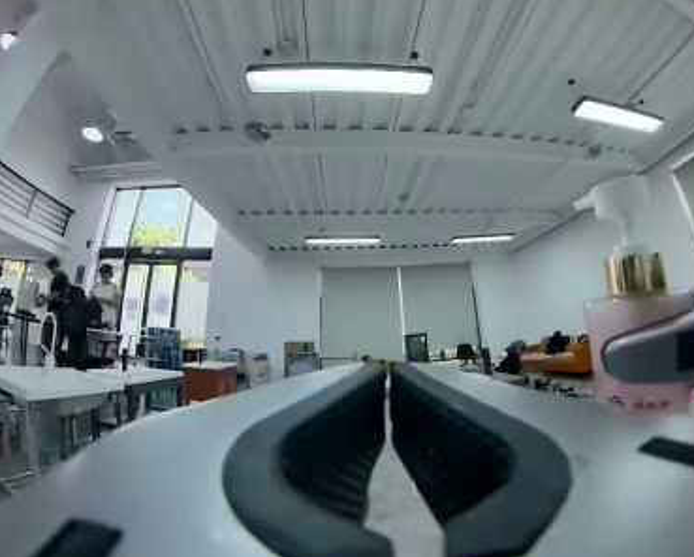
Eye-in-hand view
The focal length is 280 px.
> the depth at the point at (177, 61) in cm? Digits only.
160
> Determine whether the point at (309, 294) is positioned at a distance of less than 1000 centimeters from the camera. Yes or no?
Yes
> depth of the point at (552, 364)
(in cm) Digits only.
426
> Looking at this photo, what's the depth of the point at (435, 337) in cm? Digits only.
637
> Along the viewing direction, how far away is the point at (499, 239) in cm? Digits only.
490
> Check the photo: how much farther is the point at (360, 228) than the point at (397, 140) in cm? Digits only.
238
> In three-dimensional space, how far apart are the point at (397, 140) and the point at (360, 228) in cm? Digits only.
243
